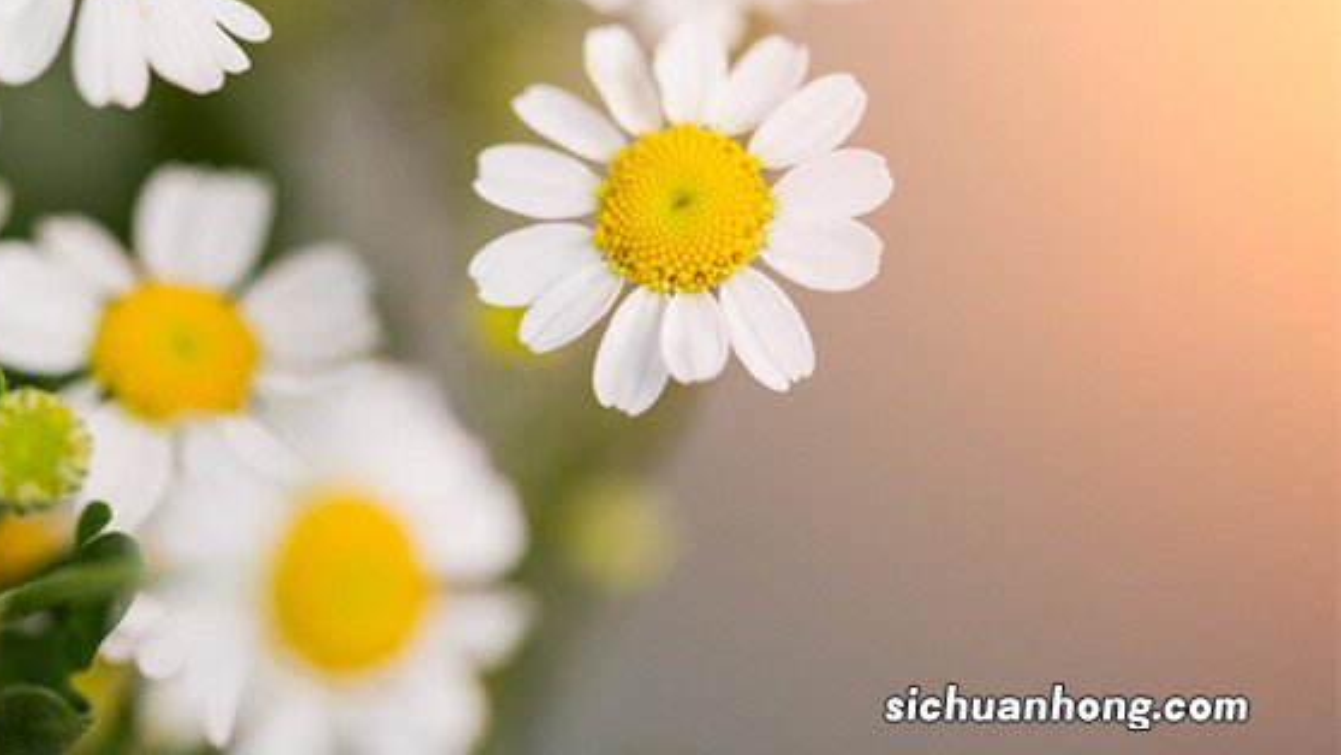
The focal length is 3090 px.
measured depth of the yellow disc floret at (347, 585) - 0.153 metres
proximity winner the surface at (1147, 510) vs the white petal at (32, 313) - the white petal at (32, 313)
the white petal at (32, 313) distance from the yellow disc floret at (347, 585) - 0.024 metres
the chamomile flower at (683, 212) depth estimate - 0.152 metres
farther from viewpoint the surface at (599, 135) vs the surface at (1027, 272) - the surface at (1027, 272)
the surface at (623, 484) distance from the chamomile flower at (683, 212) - 0.054 metres
